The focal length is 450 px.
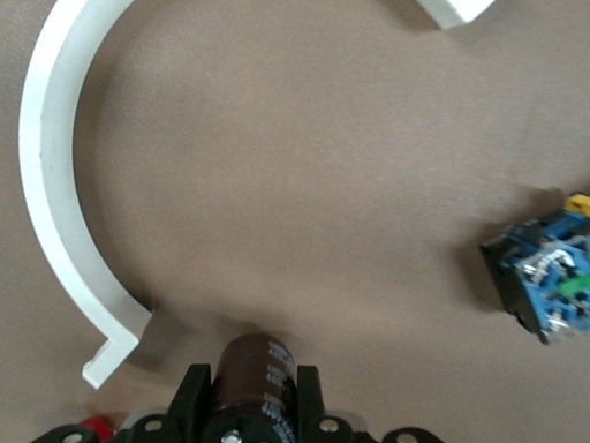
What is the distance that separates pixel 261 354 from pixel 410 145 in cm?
9.2

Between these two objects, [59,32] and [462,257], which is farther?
[462,257]

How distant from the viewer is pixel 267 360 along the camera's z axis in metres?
0.151

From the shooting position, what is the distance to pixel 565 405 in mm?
191

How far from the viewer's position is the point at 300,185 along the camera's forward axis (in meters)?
0.166

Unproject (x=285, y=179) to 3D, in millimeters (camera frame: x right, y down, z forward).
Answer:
(-4, -15, 166)

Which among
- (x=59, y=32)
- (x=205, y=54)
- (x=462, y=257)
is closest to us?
(x=59, y=32)

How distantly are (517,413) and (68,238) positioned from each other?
19.3cm

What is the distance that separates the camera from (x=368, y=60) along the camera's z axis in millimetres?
159

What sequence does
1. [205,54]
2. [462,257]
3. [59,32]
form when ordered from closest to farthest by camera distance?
[59,32]
[205,54]
[462,257]

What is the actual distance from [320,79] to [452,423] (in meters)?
0.152

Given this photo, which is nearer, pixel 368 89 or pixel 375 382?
pixel 368 89

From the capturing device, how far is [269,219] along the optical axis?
16.8cm

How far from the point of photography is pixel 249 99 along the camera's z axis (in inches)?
6.27

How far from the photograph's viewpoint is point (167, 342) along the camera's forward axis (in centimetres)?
17.4

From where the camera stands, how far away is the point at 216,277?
0.559 feet

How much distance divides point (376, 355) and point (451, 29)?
0.125 metres

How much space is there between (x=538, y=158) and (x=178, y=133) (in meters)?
0.133

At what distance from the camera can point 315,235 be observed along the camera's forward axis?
17.0 centimetres

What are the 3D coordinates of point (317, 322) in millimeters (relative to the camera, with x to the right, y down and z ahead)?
(9, 40, 177)

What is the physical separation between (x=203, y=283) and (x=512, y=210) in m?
0.122

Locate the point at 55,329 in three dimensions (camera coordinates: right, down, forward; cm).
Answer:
(-9.4, 4.2, 17.0)

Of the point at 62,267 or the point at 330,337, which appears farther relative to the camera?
the point at 330,337
